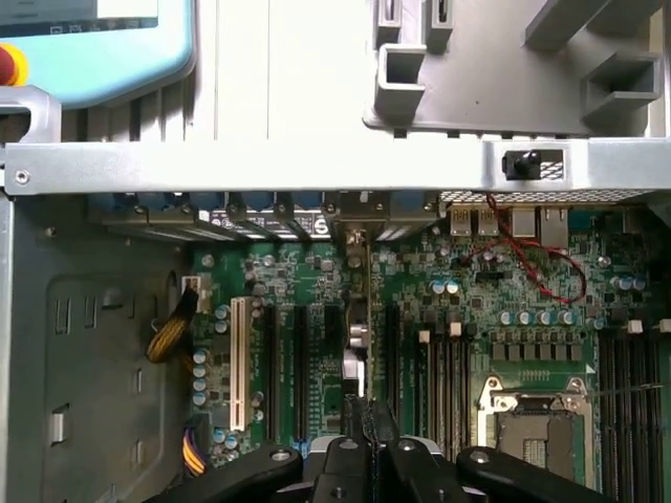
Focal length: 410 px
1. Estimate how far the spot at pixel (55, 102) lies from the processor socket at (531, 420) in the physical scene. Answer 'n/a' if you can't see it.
about 12.7 inches
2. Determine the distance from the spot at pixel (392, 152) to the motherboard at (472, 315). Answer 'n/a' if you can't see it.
about 7.1 inches
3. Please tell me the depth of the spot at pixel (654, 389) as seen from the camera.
about 10.8 inches
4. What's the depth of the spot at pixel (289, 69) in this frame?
about 12.1 inches
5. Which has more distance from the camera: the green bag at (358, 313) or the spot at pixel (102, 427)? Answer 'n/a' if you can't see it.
n/a
